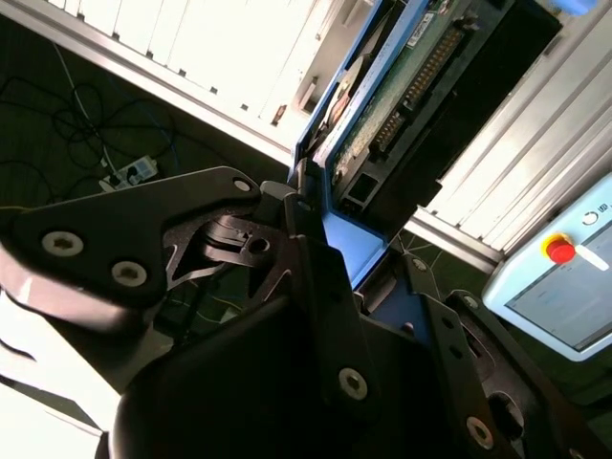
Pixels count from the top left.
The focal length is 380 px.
Is pixel x=421, y=254 at a shallower depth than pixel x=15, y=398?
[A] Yes [B] No
[B] No
Out of pixel x=162, y=234 and pixel x=279, y=54, which one is the farther away?
[A] pixel x=279, y=54 [B] pixel x=162, y=234
[A] pixel x=279, y=54
Need the closer of pixel x=495, y=171 and pixel x=57, y=433 to the camera.
[A] pixel x=495, y=171 [B] pixel x=57, y=433
[B] pixel x=57, y=433
How far is pixel x=584, y=112 from where the picture was taken?
[A] 1.567 m [B] 0.430 m [C] 0.821 m
[B] 0.430 m
Using depth, how far is pixel x=15, y=398 from pixel x=421, y=254?
[A] 1.423 m [B] 0.718 m
[A] 1.423 m
Let me check the distance from pixel x=495, y=171 to pixel x=584, y=112.
[A] 0.111 m [B] 0.074 m [C] 0.050 m
[A] 0.111 m
